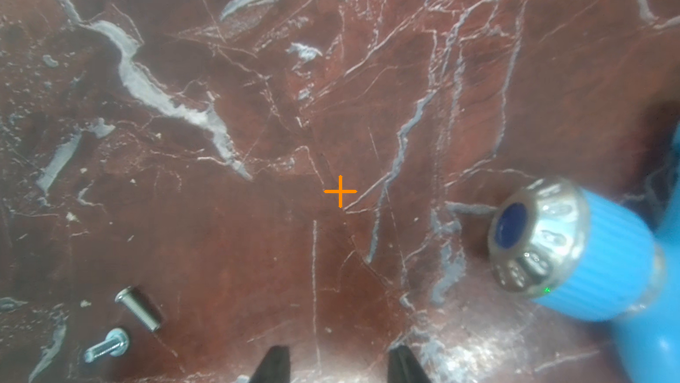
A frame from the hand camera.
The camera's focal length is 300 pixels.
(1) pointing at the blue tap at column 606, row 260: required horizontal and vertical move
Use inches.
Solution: Right: 2.9 inches, up: 1.4 inches
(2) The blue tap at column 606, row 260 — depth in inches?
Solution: Roughly 3.2 inches
